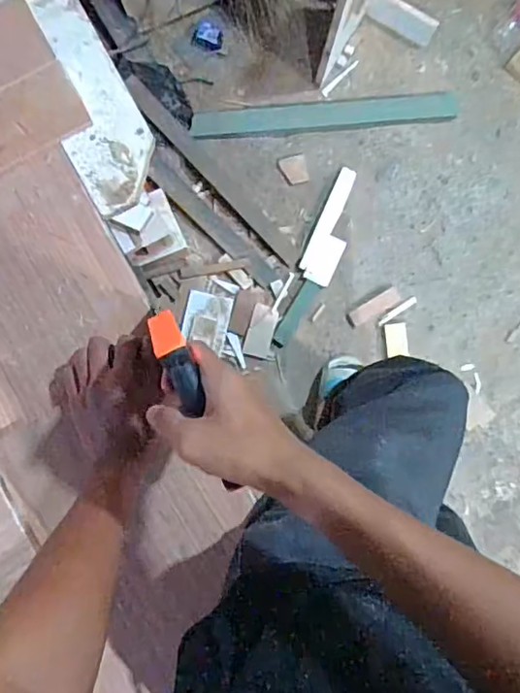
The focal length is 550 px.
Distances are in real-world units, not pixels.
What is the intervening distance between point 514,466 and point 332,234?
0.697 meters

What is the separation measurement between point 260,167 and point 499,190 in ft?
1.874

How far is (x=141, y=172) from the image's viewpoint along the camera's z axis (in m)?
0.582

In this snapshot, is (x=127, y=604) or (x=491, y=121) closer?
(x=127, y=604)

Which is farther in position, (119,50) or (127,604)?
(119,50)

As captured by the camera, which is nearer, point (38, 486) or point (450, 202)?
point (38, 486)

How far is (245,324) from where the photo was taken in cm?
129.0

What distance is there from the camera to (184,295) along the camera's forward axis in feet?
4.166

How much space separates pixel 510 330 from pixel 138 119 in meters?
1.047

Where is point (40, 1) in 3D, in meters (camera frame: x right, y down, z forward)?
(-0.233, -0.366, 0.585)

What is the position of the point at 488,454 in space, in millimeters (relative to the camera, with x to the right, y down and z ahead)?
(541, 256, 1306)

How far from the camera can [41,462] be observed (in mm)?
561

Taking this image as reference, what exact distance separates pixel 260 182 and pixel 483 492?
0.901 metres

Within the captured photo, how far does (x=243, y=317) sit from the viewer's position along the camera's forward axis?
1.290 meters

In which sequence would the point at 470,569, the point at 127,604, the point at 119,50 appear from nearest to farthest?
the point at 470,569 < the point at 127,604 < the point at 119,50

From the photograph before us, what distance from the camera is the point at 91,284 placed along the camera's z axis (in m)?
0.573

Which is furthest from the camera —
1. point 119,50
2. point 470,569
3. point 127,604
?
point 119,50

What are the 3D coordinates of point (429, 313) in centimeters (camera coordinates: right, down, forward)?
(40.5, -8.0, 131.8)

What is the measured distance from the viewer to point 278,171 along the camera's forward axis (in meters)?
1.314

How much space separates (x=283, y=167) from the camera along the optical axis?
130.9 cm

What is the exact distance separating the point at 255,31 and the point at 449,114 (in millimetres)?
495

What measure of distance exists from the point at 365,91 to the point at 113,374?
1.084 meters

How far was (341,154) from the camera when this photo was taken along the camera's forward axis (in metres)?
1.313
